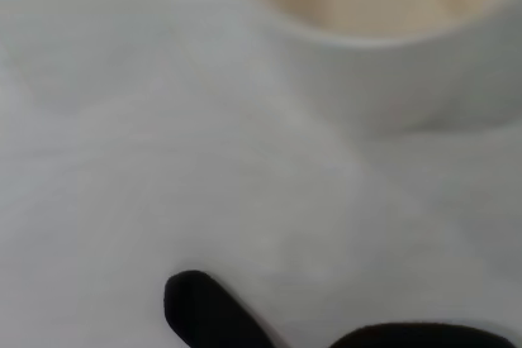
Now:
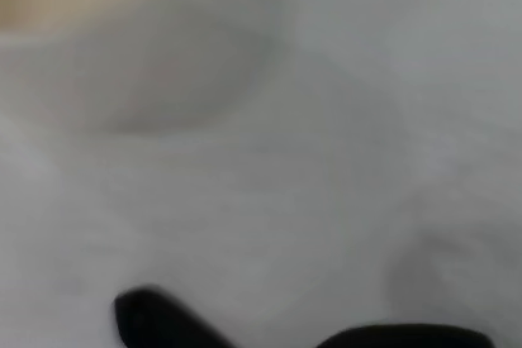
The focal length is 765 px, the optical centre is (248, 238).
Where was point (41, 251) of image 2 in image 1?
[343, 238]
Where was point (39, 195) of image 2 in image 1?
[342, 185]
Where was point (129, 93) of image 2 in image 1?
[431, 85]
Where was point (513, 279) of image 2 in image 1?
out of view
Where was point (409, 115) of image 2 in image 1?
out of view
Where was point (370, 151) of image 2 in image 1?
out of view
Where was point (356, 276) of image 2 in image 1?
out of view
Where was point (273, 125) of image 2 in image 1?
out of view
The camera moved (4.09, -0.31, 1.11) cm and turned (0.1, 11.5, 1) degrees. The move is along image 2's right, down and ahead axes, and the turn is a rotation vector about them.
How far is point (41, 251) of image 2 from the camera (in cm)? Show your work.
Same point in image 1: (343, 238)
Lens distortion: small
Without the rotation = (343, 238) rotated by (-0.1, -11.5, -1) degrees = (189, 239)
Disparity in x = 189 - 41 = 148 px
Pixels from centre = 189 - 248 = -59 px
Depth = (focal length * move right - pixels from centre * move ahead) / disparity = (765 * 4.09 - (-59) * 1.11) / 148 = (3128.85 - (-65.49)) / 148 = 3194.34 / 148 = 21.6 cm
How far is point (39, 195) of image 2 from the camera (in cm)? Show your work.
Same point in image 1: (342, 185)
Lens distortion: small
Without the rotation = (342, 185) rotated by (-0.1, -11.5, -1) degrees = (187, 186)
Disparity in x = 187 - 39 = 148 px
Pixels from centre = 187 - 248 = -61 px
Depth = (focal length * move right - pixels from centre * move ahead) / disparity = (765 * 4.09 - (-61) * 1.11) / 148 = (3128.85 - (-67.71)) / 148 = 3196.56 / 148 = 21.6 cm
